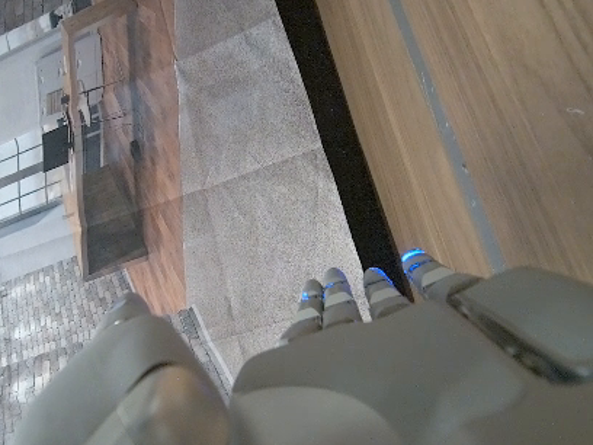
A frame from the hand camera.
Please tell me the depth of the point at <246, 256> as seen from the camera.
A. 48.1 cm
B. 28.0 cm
A
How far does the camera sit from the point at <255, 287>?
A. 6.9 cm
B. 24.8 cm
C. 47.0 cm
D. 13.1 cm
C
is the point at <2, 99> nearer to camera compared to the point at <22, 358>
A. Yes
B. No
B
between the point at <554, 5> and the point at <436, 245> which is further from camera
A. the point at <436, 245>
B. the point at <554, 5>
A
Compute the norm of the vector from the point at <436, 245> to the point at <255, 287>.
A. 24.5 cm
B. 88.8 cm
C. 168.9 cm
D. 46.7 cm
A
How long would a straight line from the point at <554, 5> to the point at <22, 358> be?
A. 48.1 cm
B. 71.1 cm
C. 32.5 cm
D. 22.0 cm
B
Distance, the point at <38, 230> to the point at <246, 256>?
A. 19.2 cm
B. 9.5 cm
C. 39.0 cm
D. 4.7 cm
C
